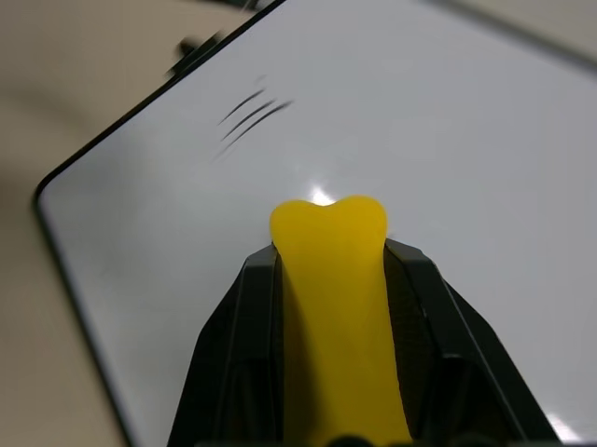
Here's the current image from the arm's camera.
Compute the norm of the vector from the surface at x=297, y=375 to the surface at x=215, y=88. 130 millimeters
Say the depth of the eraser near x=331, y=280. 92 millimeters
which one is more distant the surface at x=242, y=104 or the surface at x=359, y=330 the surface at x=242, y=104
